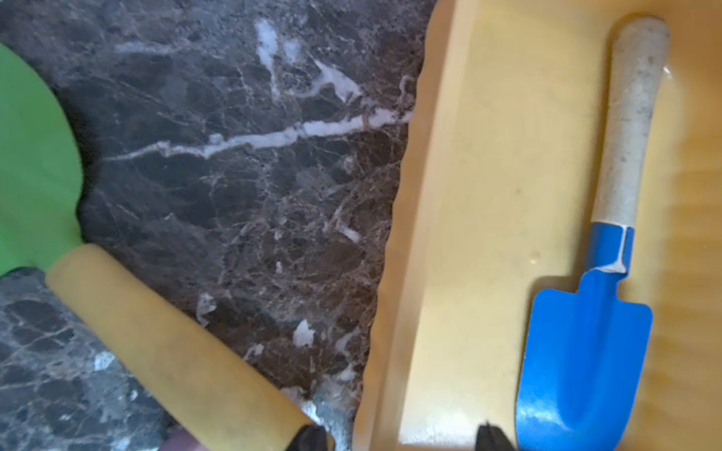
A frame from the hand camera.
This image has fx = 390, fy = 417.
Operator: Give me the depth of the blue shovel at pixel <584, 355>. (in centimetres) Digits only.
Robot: 16.7
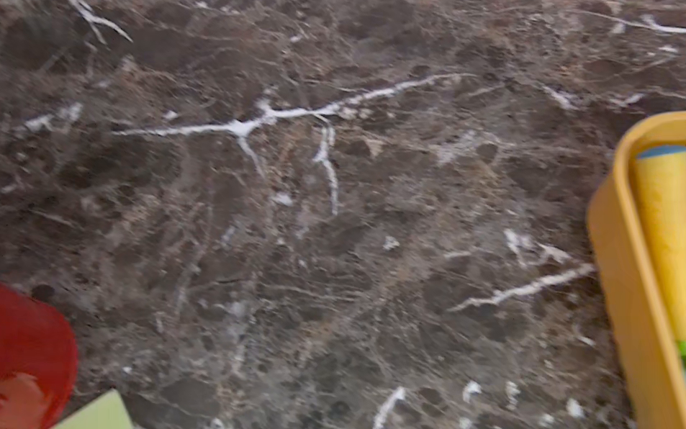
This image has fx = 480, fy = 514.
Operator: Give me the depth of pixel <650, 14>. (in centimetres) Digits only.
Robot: 43.1
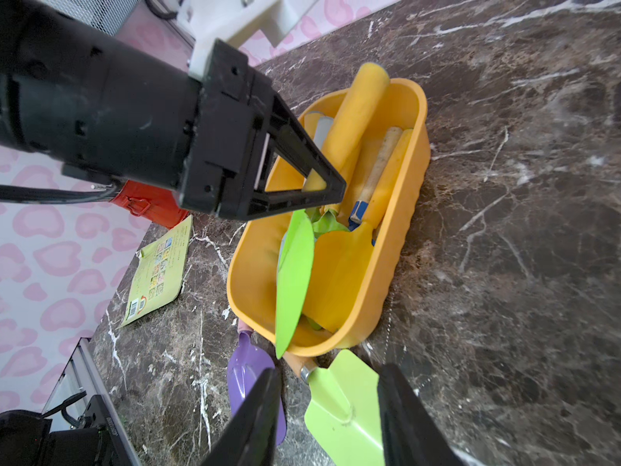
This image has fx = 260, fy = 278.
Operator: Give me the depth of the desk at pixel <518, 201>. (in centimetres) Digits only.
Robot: 20.1
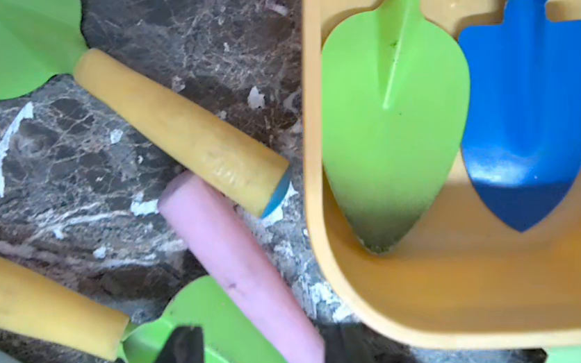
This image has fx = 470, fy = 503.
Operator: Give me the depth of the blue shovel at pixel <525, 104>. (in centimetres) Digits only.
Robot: 22.2
